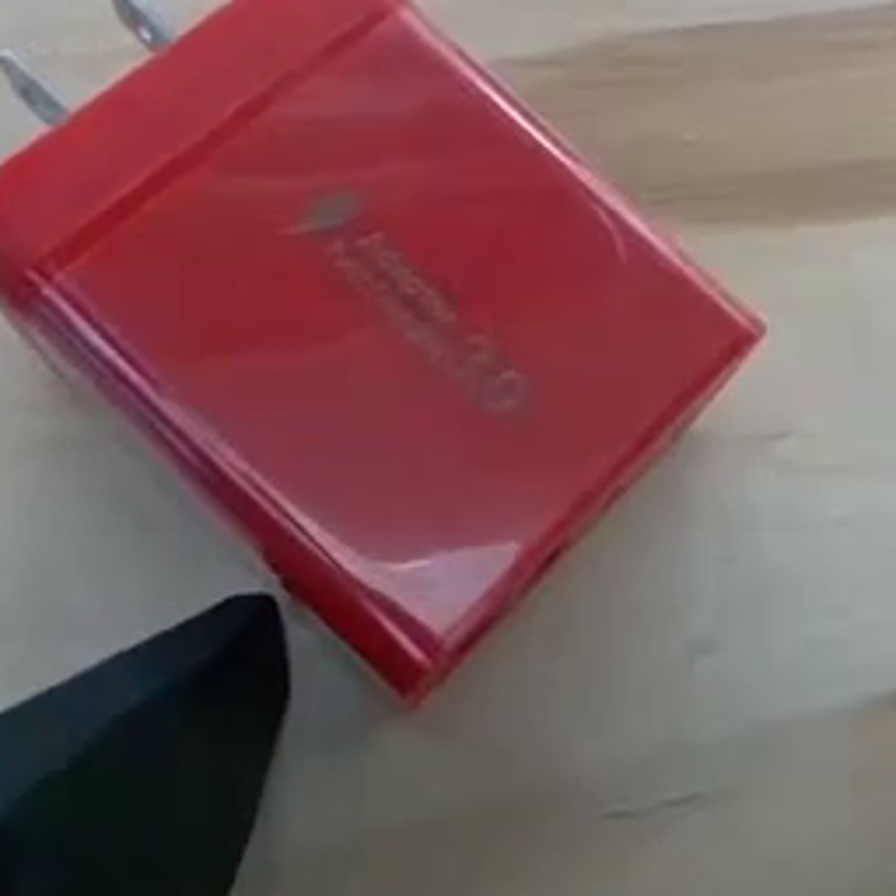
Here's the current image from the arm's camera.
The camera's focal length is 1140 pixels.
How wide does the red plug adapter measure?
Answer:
approximately 50mm
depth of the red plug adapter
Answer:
approximately 87mm
